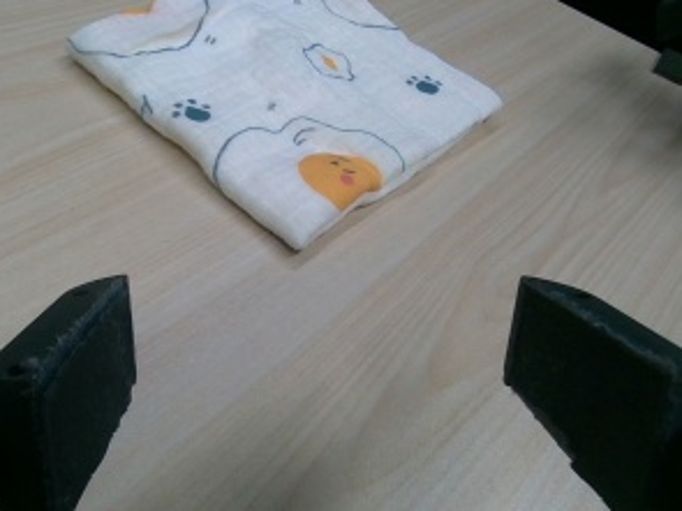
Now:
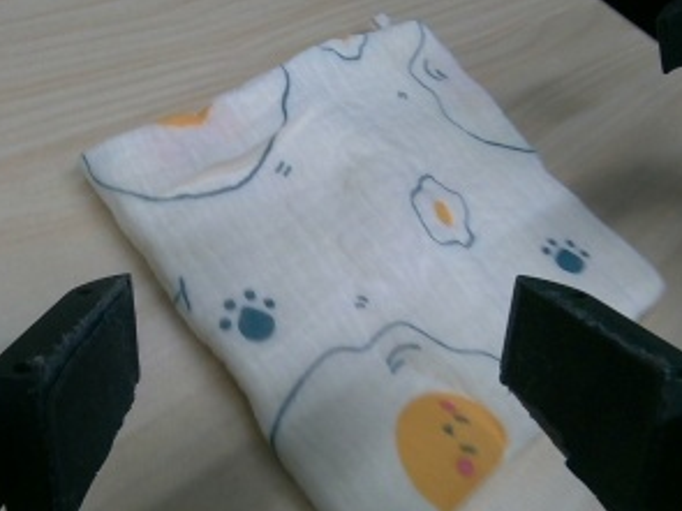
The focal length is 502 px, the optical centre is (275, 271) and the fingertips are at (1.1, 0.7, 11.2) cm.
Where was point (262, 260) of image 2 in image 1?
[199, 85]
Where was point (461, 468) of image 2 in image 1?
[344, 179]
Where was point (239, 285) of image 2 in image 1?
[184, 97]
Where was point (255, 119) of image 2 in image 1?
[186, 8]
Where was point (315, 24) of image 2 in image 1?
out of view
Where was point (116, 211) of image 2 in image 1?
[95, 68]
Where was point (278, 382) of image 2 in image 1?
[214, 139]
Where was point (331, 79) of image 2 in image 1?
out of view
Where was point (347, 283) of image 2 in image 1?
[260, 95]
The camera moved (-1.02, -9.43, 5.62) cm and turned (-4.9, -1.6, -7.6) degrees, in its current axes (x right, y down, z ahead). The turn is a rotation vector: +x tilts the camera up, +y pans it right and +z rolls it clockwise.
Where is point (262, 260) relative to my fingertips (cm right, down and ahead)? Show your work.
Same point in image 1: (199, 85)
Lens distortion: small
Without the rotation = (199, 85) rotated by (4.9, 1.6, 7.6) degrees = (240, 27)
Disparity in y = 27 - 260 = -233 px
Pixels from centre = 27 - 271 = -244 px
Depth = (focal length × move down - pixels from centre × move ahead) / disparity = (502 × (-9.43) - (-244) × 5.62) / (-233) = (-4733.86 - (-1371.28)) / (-233) = -3362.58 / (-233) = 14.4 cm
Right of the camera = (x - centre x) × depth / focal length = (262 - 275) × 14.4 / 502 = -0.4 cm
Down from the camera = (y - centre y) × depth / focal length = (260 - 271) × 14.4 / 502 = -0.3 cm
Offset = (right, down, depth) - fingertips = (-0.4, -0.3, 14.4) - (1.1, 0.7, 11.2) = (-1.5, -1.0, 3.2) cm
Would closing now pinch that exact spot? no
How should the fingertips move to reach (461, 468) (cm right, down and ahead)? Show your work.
Same point in image 1: (344, 179)
Lens distortion: small
Without the rotation = (344, 179) rotated by (4.9, 1.6, 7.6) degrees = (374, 145)
Disparity in y = 145 - 468 = -323 px
Pixels from centre = 145 - 271 = -126 px
Depth = (focal length × move down - pixels from centre × move ahead) / disparity = (502 × (-9.43) - (-126) × 5.62) / (-323) = (-4733.86 - (-708.12)) / (-323) = -4025.74 / (-323) = 12.5 cm
Right of the camera = (x - centre x) × depth / focal length = (461 - 275) × 12.5 / 502 = 4.6 cm
Down from the camera = (y - centre y) × depth / focal length = (468 - 271) × 12.5 / 502 = 4.9 cm
Offset = (right, down, depth) - fingertips = (4.6, 4.9, 12.5) - (1.1, 0.7, 11.2) = (3.5, 4.2, 1.3) cm
Would closing now pinch that exact spot? no
